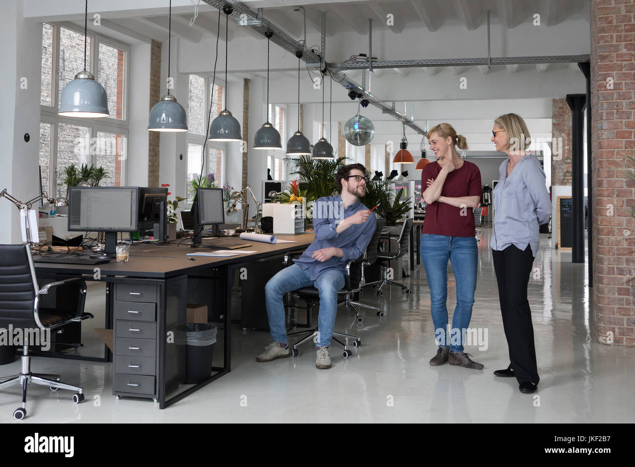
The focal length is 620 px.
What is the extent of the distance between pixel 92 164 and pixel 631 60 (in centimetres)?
723

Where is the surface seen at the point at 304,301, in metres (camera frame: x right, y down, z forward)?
(-0.15, 0.75, 6.90)

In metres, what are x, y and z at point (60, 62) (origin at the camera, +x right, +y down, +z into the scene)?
(-3.61, -2.40, 8.77)

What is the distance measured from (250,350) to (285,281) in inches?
27.0

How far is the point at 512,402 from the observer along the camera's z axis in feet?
11.5

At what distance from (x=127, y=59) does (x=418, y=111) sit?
794 centimetres

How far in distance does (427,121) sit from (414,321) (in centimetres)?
1375

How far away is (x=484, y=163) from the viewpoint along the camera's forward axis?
29.3 metres

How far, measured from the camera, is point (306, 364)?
438cm

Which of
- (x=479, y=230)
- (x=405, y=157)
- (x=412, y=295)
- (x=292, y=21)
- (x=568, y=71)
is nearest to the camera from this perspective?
(x=412, y=295)

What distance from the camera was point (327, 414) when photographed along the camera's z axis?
3311mm

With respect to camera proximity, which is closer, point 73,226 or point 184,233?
point 73,226

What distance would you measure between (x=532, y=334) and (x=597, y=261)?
70.3 inches

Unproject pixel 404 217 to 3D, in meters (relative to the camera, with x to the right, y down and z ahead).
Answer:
(1.37, -0.26, 9.82)

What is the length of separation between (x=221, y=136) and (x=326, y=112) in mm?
10112

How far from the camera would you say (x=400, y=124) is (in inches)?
728

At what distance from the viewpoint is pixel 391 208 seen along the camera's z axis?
921 cm

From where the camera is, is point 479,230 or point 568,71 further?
point 479,230

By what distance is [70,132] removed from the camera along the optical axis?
914 centimetres

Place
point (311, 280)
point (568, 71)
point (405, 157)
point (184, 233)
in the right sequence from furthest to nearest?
point (405, 157), point (568, 71), point (184, 233), point (311, 280)

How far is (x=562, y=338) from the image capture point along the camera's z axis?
5.22m

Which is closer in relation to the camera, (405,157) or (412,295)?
(412,295)
